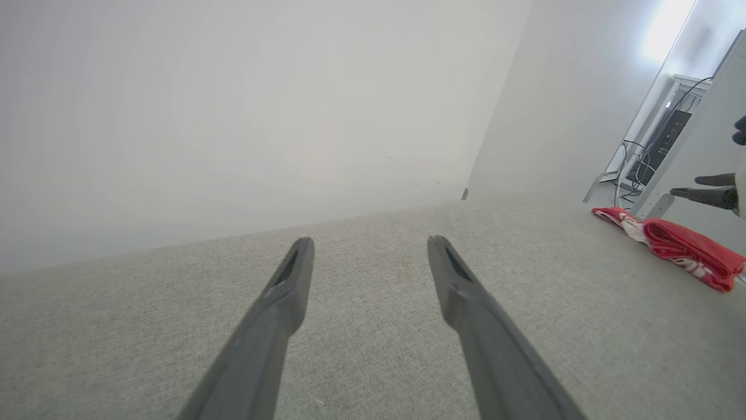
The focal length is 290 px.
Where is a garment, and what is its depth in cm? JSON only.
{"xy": [688, 248], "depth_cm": 36.7}
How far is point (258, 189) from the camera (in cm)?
44.2
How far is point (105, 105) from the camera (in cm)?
29.6
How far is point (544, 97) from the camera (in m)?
0.722
